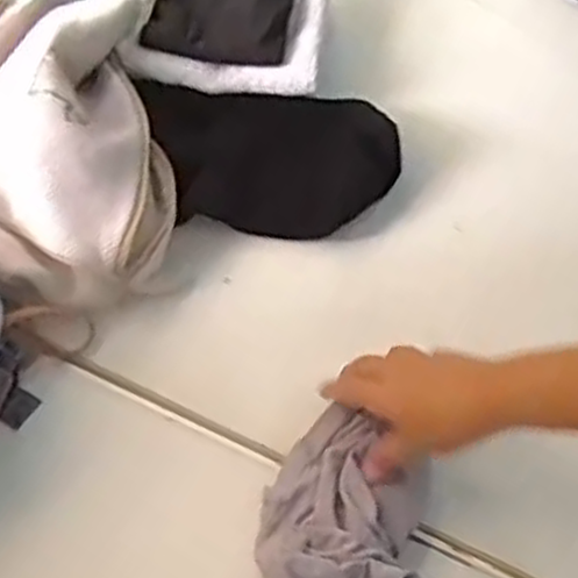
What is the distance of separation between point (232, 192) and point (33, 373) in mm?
198

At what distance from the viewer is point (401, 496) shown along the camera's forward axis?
56.3cm

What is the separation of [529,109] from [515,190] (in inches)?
2.68

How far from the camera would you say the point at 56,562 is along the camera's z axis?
1.944 ft

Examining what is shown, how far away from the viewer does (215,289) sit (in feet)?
2.229

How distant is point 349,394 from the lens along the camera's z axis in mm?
563

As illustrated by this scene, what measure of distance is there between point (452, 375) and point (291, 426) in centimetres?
22.0

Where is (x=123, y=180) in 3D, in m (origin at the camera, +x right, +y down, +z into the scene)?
(-0.119, -0.076, 0.656)

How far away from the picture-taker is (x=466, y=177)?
72.2 cm

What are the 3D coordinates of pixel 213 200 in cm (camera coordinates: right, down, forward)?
(-5.7, -6.4, 68.0)

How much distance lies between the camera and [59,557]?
593 mm

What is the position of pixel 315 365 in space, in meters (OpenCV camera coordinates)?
(0.021, 0.060, 0.674)

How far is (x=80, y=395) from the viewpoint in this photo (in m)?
0.624

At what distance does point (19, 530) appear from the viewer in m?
0.588

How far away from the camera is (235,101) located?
0.725 metres
